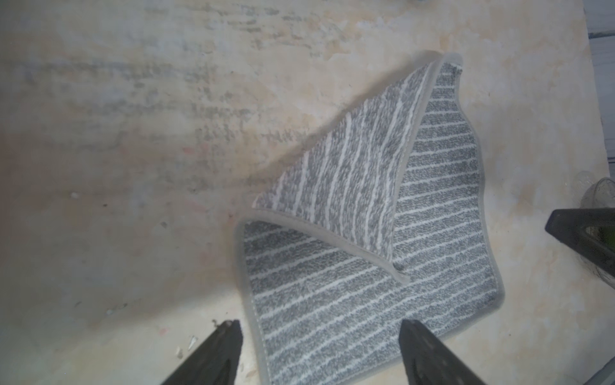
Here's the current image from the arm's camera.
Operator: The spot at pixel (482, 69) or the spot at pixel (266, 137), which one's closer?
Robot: The spot at pixel (266, 137)
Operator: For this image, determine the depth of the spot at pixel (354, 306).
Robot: 6.7 inches
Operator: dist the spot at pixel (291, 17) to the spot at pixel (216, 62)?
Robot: 2.8 inches
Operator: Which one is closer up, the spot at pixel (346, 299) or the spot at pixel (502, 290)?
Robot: The spot at pixel (346, 299)
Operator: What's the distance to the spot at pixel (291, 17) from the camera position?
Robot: 6.7 inches
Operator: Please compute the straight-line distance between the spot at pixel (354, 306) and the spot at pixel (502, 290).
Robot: 7.6 inches
